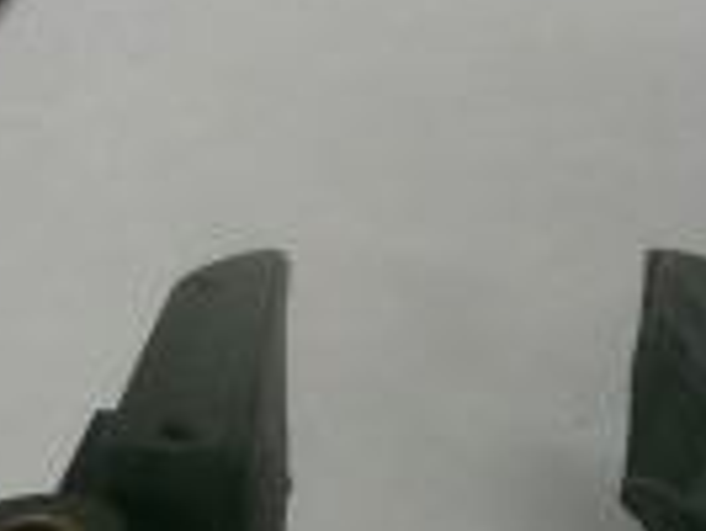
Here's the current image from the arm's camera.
Query: How much distance separates the camera from the point at column 671, row 61 in cm? Just the number.
Result: 15.6
Query: If you measured from the camera, would the point at column 374, row 18 or the point at column 522, row 183 be closer?
Result: point at column 522, row 183
Query: Could you work out the distance between the point at column 660, row 87 and the point at column 522, row 183 in cm? Just the number.
Result: 2.3
